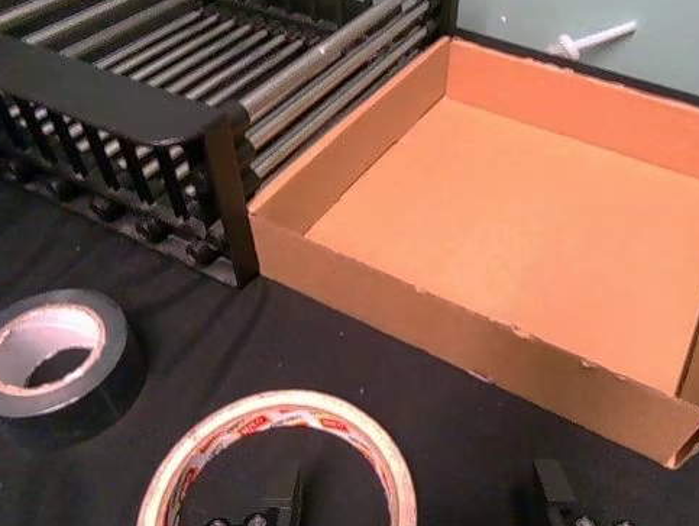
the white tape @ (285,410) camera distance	9in
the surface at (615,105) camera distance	13in
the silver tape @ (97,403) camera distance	8in
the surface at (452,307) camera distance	8in
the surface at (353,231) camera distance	12in
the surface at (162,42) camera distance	17in
